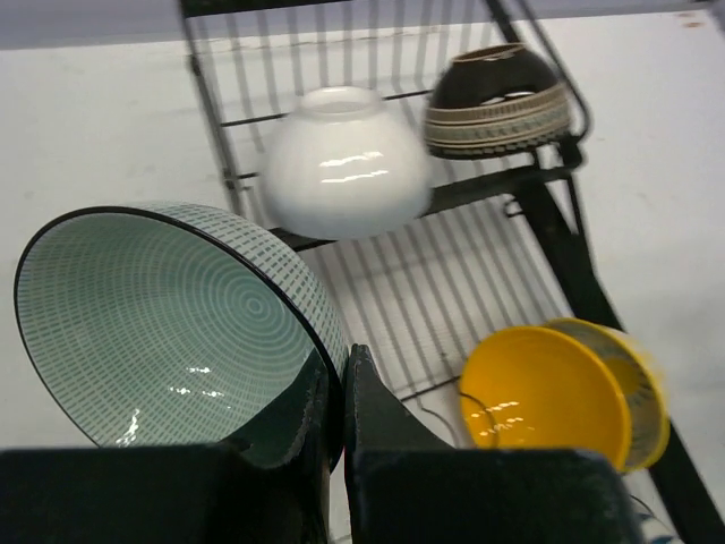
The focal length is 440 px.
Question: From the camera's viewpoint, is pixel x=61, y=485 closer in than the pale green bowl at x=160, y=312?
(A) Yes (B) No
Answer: (A) Yes

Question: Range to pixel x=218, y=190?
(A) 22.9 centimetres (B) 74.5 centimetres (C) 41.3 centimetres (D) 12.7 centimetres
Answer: (C) 41.3 centimetres

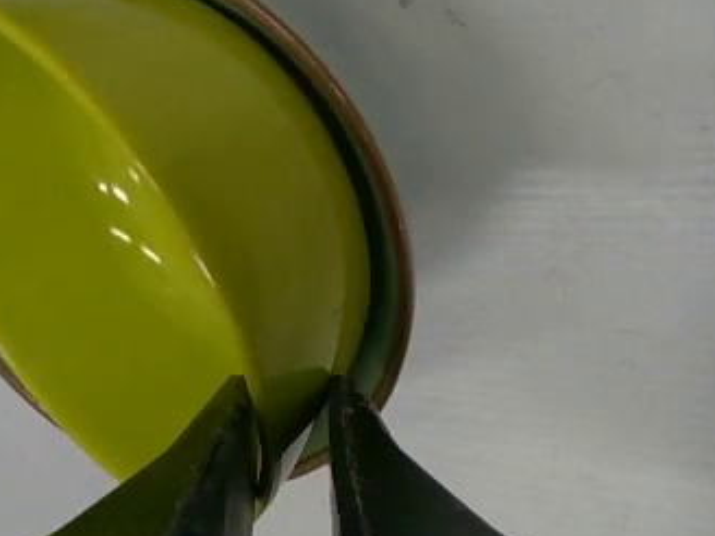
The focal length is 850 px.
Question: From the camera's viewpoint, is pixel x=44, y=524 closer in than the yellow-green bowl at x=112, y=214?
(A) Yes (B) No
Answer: (B) No

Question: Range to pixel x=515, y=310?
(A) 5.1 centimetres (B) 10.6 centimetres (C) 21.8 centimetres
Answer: (C) 21.8 centimetres

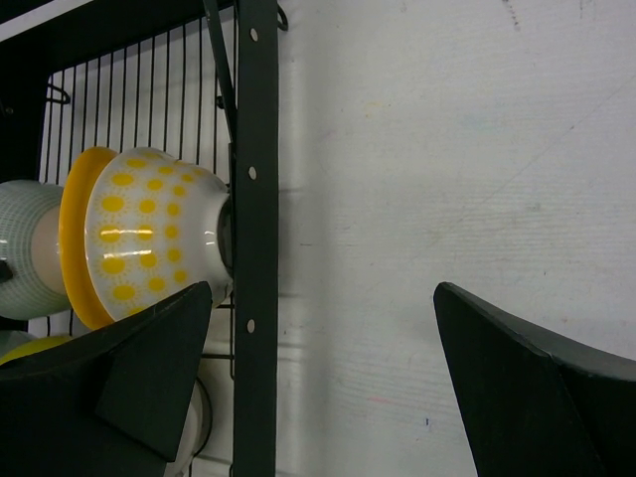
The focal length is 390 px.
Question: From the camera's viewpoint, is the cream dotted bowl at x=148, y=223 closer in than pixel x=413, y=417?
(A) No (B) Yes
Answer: (B) Yes

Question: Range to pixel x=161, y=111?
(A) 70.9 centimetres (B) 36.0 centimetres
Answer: (B) 36.0 centimetres

